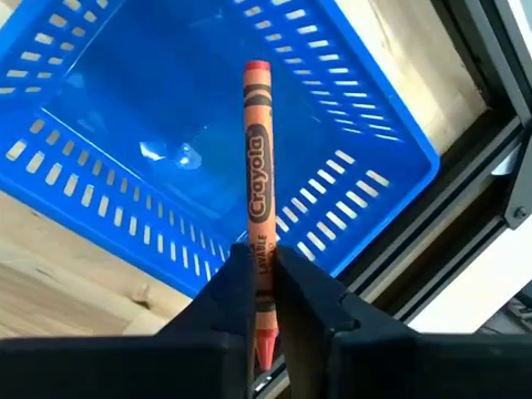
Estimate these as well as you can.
how much do i slide the jaws over and up or down so they're lined up on the blue basket @ column 52, row 166
Use metres. left: 0.078, then up: 0.021
How far past the fingertips, in the pointing direction, is the blue basket @ column 52, row 166 (metres)? Leave out the unit. 0.031
